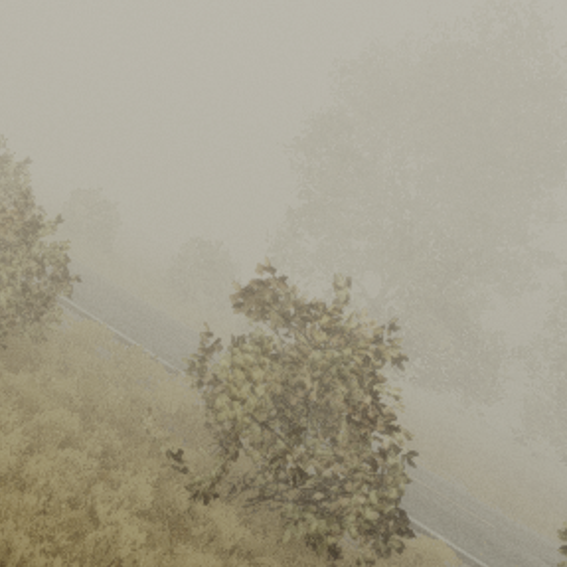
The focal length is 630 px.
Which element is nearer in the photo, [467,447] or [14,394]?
[14,394]

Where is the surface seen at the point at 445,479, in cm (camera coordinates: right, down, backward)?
(496, 617, -2146)

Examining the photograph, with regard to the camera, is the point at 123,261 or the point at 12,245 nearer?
the point at 12,245

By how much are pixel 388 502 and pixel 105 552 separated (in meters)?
3.80

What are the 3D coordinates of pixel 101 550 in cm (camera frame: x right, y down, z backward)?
(-180, 258, -613)

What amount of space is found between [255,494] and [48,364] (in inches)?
154

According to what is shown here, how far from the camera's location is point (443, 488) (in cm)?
1796

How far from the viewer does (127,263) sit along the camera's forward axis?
3060cm

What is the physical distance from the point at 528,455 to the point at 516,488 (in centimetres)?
2556

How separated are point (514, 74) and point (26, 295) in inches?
911

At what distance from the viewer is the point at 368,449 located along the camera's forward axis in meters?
7.68

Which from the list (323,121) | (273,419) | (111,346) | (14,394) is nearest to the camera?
(14,394)

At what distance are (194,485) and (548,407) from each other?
30.2 metres

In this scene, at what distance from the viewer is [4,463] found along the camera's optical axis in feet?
20.3

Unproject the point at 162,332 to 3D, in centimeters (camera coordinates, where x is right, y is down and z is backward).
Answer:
(-356, 139, -1795)

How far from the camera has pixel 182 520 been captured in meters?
8.39

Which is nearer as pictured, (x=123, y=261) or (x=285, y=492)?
(x=285, y=492)

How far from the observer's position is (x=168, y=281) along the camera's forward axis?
30.1m

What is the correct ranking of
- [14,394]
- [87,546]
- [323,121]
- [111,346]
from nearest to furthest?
[87,546], [14,394], [111,346], [323,121]

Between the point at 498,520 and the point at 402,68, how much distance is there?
21903 millimetres

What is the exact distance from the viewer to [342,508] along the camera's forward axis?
8.68 metres

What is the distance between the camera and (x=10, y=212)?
8.98 m
